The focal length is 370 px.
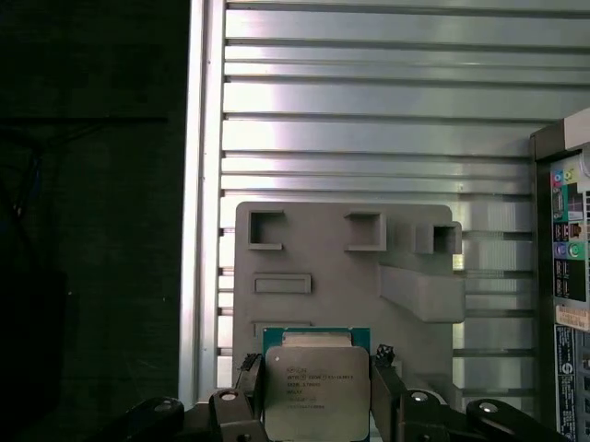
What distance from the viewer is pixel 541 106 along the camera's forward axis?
38.1 cm

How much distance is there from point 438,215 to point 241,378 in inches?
11.75

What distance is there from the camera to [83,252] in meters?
1.21

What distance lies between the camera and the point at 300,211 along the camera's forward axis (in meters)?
0.37

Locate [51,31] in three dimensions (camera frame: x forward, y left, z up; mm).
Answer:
(1240, 833, 668)

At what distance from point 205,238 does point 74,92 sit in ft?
3.87

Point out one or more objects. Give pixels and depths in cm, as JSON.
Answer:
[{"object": "cpu", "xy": [317, 391], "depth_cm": 14.8}]

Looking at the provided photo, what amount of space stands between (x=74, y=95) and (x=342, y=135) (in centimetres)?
121.9

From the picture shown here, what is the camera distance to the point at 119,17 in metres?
1.24

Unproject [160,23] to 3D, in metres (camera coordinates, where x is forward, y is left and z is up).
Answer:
(1.228, 0.451, 0.689)

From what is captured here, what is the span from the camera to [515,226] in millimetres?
374

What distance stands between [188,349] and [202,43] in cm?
31.5

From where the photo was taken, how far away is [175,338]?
46.69 inches

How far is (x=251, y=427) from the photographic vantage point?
3.56 inches

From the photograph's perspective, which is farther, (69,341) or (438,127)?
(69,341)

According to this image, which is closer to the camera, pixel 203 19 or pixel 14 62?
pixel 203 19

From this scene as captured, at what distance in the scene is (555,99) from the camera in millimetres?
381

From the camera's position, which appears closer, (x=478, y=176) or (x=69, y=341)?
(x=478, y=176)
